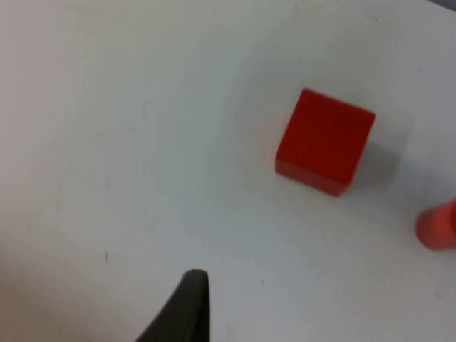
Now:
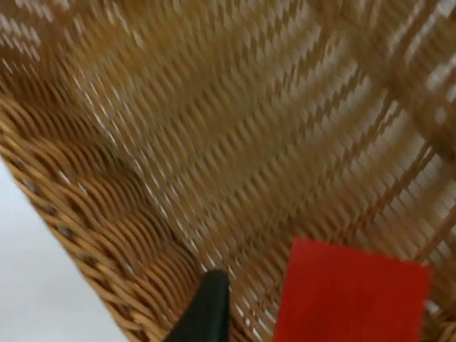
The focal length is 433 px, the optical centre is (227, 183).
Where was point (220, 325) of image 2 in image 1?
on the gripper
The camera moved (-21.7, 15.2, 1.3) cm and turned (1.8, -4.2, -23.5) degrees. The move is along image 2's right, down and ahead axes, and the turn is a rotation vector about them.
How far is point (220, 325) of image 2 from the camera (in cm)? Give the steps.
In image 1: it moves with the camera, so can't triangulate
Estimated depth ≈ 8.4 cm
